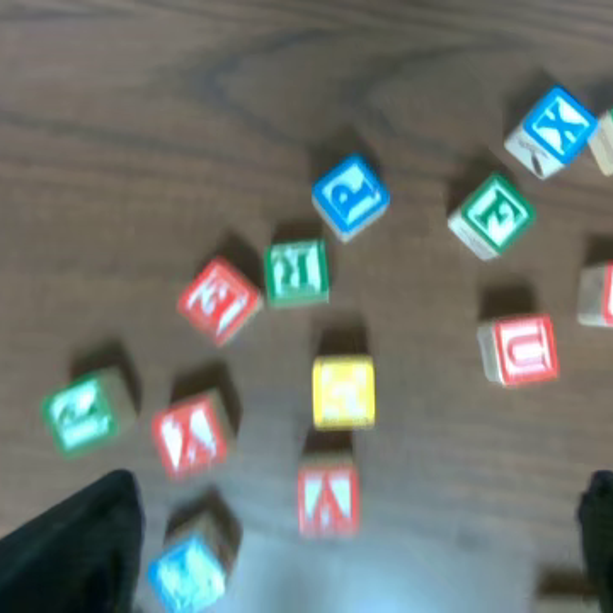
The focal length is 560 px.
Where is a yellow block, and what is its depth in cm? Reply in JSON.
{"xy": [343, 377], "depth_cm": 27.5}
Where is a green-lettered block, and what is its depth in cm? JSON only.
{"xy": [297, 269], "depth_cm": 27.4}
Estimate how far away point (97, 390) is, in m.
0.268
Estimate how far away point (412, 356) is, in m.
0.307
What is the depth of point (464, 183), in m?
0.310
